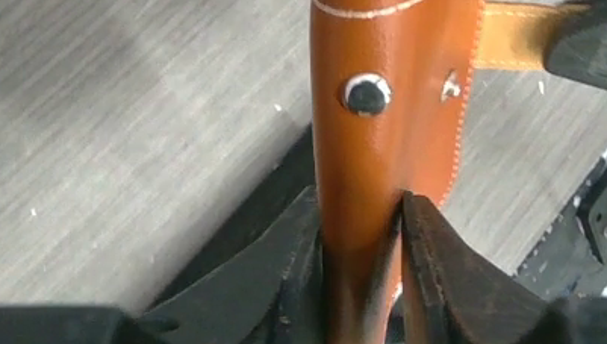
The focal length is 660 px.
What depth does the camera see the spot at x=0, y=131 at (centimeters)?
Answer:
Its depth is about 21.7 cm.
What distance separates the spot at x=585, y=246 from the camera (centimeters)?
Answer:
It's about 45.8 cm away.
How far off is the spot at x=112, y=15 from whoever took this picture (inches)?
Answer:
That's 8.9 in.
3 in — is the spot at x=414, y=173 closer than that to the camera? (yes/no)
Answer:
No
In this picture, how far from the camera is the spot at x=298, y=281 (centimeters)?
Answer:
That's 9.7 cm.
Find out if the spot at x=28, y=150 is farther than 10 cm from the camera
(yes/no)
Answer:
Yes
